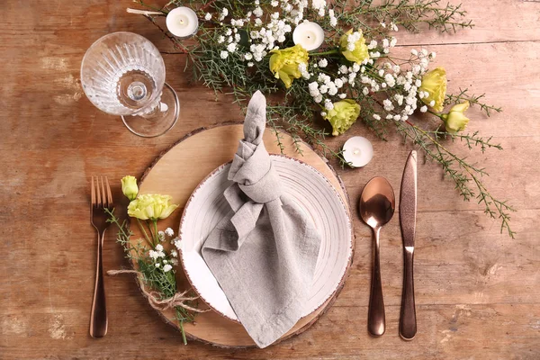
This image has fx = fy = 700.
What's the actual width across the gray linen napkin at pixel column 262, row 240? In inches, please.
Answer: 5.3in
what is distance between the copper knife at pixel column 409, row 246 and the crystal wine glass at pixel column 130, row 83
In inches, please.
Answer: 15.3in
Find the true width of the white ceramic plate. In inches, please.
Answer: 7.8in
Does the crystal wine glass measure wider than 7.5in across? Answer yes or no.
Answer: No
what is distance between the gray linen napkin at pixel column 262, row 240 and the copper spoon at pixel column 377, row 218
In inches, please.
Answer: 5.7in
